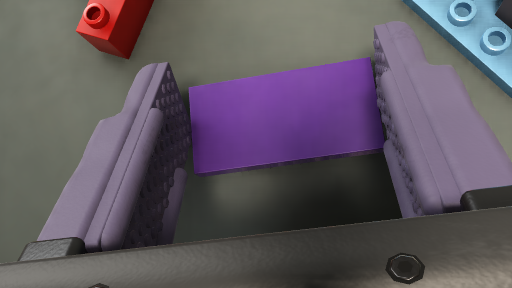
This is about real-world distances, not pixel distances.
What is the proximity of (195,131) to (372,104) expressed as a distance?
0.060 m

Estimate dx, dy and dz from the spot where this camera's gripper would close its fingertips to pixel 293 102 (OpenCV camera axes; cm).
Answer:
(0.6, 0.6, 0.5)

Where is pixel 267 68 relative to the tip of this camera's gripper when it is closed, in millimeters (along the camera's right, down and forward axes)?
(-2, -11, 38)

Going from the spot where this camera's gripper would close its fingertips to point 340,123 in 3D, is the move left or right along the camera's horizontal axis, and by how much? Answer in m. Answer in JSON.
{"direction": "right", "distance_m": 0.021}

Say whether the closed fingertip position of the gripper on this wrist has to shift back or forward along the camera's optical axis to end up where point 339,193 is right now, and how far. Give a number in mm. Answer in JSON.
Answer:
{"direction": "forward", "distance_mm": 21}

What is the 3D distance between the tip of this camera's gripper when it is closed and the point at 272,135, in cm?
1.8

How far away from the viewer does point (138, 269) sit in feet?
0.226

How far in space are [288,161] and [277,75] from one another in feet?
0.100

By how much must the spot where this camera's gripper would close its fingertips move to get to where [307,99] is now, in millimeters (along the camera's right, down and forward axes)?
(11, 5, 4)

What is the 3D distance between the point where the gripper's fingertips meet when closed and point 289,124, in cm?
1.5

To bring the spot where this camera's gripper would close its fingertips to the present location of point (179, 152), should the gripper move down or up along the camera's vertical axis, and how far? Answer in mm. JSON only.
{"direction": "down", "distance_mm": 23}

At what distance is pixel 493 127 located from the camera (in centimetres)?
16.8

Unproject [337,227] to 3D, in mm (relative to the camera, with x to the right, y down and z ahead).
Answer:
(12, 12, 68)

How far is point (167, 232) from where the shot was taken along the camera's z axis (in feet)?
0.397

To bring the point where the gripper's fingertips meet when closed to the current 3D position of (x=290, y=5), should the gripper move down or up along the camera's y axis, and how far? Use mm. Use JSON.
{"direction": "up", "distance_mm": 38}

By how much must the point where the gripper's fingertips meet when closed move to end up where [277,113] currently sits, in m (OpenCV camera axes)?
(0.001, 0.010, 0.005)

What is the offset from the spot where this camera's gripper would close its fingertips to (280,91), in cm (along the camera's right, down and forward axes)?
(0.2, 0.2, 0.6)

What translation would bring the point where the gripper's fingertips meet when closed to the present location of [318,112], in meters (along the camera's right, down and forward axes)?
(0.014, 0.010, 0.002)

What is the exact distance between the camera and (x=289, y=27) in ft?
0.631

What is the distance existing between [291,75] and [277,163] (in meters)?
0.031
